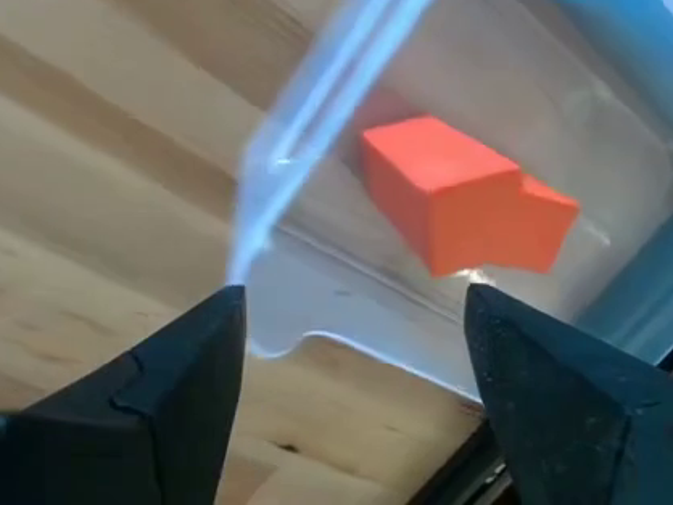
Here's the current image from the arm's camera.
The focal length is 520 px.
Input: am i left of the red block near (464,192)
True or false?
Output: True.
